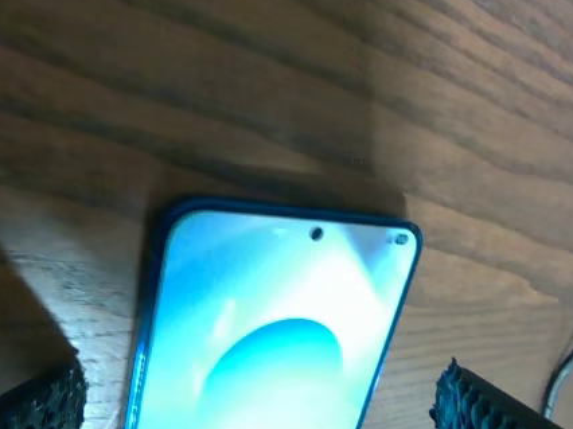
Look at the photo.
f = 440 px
fingertip-to-phone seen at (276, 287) lateral offset (cm): right by 0.5
end effector approach offset of the phone (cm): 1.9
the phone offset above or below gripper aim (wrist camera) (cm): up by 1.4
